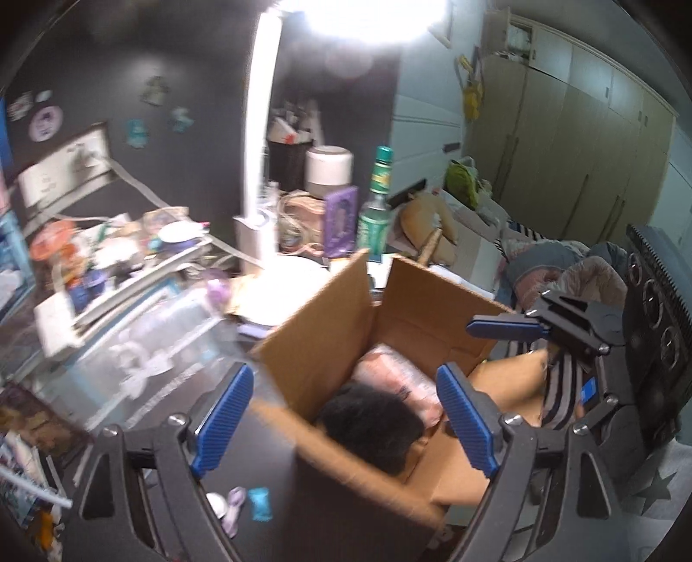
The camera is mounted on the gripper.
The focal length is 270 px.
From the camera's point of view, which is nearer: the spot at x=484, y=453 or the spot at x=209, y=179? The spot at x=484, y=453
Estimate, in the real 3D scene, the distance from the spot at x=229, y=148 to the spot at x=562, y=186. 262.5 centimetres
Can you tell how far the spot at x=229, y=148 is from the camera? 40.6 centimetres
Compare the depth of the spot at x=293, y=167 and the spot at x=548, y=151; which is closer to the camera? The spot at x=293, y=167
